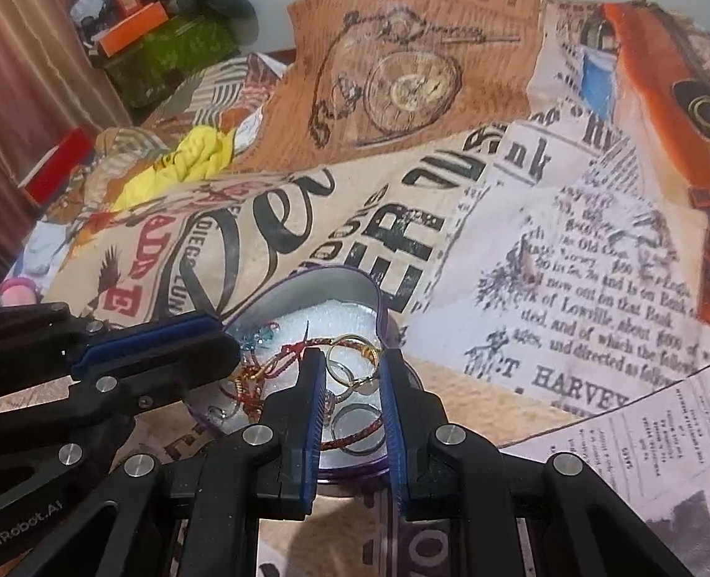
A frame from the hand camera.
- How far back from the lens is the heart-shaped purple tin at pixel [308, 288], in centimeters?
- 18.7 cm
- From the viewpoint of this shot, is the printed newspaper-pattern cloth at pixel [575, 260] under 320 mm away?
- yes
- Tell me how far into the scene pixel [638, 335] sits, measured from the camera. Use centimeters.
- 14.9 cm
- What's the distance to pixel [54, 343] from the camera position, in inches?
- 4.2 in
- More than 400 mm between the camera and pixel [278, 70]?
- yes
